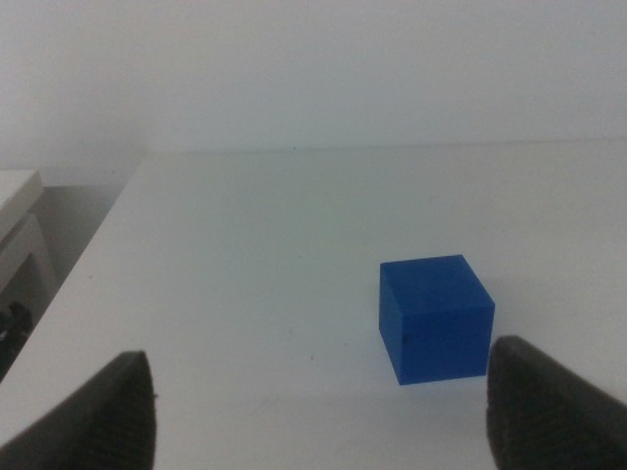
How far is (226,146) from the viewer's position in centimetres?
64.7

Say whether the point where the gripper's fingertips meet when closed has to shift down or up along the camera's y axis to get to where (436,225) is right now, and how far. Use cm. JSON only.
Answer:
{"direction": "up", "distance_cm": 3.7}

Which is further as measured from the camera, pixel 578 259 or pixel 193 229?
pixel 193 229

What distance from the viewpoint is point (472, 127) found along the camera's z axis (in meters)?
0.628

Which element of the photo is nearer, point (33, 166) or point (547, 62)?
point (547, 62)

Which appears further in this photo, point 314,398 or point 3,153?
point 3,153

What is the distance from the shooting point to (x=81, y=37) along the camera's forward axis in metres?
0.591

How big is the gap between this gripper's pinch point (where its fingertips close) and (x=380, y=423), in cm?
20.7

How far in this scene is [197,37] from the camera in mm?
588

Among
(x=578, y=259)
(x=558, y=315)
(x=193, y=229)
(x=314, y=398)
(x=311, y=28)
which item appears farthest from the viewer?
(x=311, y=28)

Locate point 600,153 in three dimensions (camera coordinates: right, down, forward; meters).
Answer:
(0.287, -0.082, 0.596)

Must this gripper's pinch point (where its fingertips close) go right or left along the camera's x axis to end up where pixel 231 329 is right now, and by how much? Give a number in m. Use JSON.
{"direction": "left", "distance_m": 0.057}

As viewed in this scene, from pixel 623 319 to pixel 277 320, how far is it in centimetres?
21.9

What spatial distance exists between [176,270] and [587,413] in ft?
1.285

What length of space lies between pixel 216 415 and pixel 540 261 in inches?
10.12

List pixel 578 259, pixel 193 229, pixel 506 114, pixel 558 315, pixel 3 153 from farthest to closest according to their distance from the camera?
1. pixel 3 153
2. pixel 506 114
3. pixel 193 229
4. pixel 578 259
5. pixel 558 315

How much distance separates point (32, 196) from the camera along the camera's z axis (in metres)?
0.612

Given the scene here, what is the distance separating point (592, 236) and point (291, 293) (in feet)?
0.780

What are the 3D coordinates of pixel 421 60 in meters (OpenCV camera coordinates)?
(0.108, -0.175, 0.594)

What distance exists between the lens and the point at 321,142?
2.106 ft

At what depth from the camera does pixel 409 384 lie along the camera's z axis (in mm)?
335

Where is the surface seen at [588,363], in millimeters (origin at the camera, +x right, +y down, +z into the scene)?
(157, 74, 340)

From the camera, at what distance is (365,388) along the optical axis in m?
0.334

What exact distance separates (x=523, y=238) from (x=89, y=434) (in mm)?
426

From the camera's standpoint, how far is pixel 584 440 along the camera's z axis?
0.269ft

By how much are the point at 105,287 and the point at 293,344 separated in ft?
0.517

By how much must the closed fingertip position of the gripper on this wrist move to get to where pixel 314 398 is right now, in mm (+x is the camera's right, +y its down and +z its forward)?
(-3, 62, 211)
